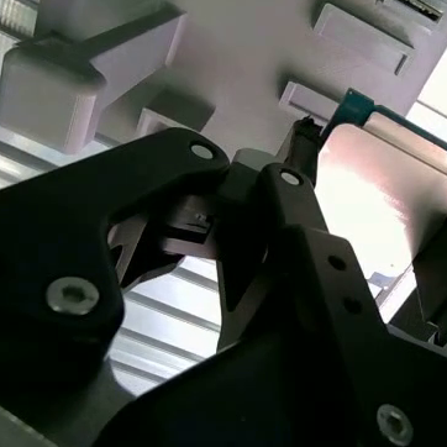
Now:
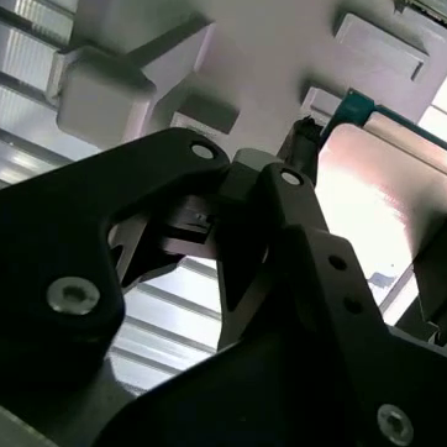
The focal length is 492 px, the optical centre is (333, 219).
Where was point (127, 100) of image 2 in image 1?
[71, 94]
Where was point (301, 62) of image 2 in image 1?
[279, 56]
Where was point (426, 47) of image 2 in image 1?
[411, 39]
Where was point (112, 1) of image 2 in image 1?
out of view
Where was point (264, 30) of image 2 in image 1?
[239, 21]
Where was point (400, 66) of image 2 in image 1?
[383, 59]
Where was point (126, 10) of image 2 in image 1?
[93, 0]
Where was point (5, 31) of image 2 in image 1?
out of view
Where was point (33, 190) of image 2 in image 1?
on the gripper
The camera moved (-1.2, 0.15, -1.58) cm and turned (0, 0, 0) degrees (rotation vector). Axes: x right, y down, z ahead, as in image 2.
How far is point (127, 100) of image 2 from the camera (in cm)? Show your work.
Same point in image 1: (71, 94)
Lens distortion: small
Without the rotation = (71, 94) rotated by (0, 0, 0) degrees = (71, 94)
Disparity in x = 71 - 127 = -56 px
Pixels from centre = 71 - 333 = -262 px
Depth = (focal length × move right - pixels from centre × move ahead) / disparity = (492 × (-1.2) - (-262) × (-1.58)) / (-56) = (-590.4 - 413.96) / (-56) = -1004.36 / (-56) = 17.9 cm
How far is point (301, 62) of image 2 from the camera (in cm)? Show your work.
Same point in image 1: (279, 56)
Lens distortion: small
Without the rotation = (279, 56) rotated by (0, 0, 0) degrees = (279, 56)
Disparity in x = 279 - 301 = -22 px
Pixels from centre = 279 - 333 = -54 px
Depth = (focal length × move right - pixels from centre × move ahead) / disparity = (492 × (-1.2) - (-54) × (-1.58)) / (-22) = (-590.4 - 85.32) / (-22) = -675.72 / (-22) = 30.7 cm
